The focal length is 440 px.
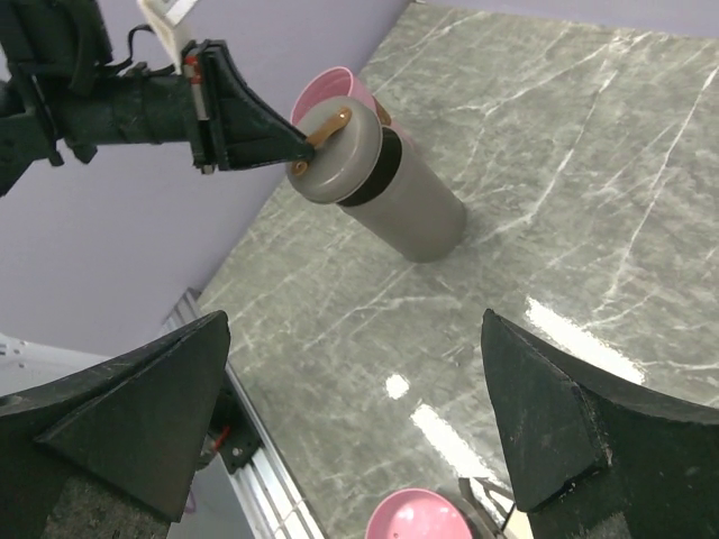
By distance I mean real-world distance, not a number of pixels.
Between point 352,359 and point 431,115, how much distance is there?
1.260 feet

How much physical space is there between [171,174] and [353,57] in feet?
1.314

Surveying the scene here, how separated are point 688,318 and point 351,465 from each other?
390mm

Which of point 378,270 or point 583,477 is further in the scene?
point 378,270

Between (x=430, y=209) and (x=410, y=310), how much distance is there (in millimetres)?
136

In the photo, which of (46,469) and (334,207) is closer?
(46,469)

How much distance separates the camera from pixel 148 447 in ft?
0.315

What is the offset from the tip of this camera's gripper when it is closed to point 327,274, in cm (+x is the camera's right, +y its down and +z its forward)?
(-5.7, -0.7, 52.8)

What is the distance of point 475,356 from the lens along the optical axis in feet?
1.616

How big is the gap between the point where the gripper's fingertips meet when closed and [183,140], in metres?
0.304

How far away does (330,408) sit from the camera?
22.90 inches

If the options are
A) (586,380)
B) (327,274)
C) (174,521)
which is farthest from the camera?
(327,274)

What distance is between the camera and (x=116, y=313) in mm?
831

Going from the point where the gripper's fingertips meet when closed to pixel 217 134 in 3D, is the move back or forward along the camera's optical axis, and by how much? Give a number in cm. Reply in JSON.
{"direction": "forward", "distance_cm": 22.4}

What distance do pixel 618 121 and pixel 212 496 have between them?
0.733 meters

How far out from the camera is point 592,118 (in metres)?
0.515

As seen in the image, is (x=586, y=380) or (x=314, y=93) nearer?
(x=586, y=380)

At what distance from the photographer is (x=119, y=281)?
0.802 metres

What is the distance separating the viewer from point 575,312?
0.448 m

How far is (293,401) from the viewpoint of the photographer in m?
0.622

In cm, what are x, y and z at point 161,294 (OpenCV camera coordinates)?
(-40.5, 5.4, 86.1)

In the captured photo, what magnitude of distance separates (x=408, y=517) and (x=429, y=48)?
0.687m

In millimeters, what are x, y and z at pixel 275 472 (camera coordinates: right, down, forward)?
(-125, 277, 594)

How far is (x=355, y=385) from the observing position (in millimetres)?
572

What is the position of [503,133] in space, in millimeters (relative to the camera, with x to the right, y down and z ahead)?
(180, -178, 583)

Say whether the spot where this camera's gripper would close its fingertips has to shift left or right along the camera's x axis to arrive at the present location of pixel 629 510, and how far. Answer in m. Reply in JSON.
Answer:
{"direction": "right", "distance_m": 0.045}

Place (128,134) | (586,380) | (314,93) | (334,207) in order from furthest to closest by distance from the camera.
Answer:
(334,207) > (314,93) > (128,134) > (586,380)
